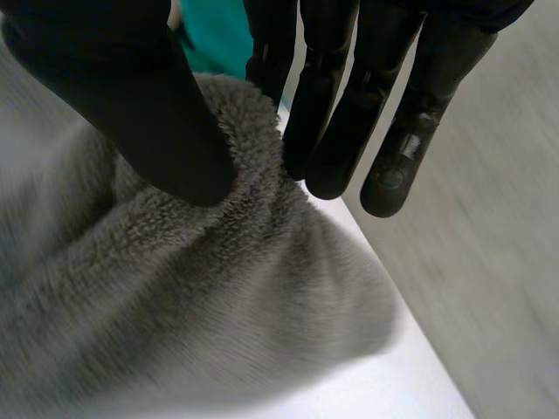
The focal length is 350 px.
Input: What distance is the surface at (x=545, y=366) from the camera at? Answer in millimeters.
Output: 490 millimeters.
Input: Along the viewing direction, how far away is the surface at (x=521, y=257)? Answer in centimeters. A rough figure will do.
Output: The camera is 51 centimeters from the surface at (x=521, y=257).
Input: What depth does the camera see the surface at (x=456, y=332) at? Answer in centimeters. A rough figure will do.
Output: About 56 centimeters.
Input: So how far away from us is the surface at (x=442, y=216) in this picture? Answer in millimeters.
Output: 579 millimeters.
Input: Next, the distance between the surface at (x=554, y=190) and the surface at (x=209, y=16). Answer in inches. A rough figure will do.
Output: They're about 22 inches apart.
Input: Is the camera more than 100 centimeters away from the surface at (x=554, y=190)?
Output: no
